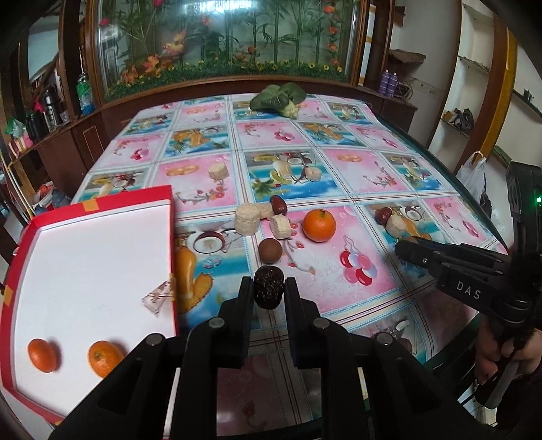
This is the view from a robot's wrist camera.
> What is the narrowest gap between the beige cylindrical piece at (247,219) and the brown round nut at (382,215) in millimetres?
148 millimeters
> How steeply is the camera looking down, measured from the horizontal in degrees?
47 degrees
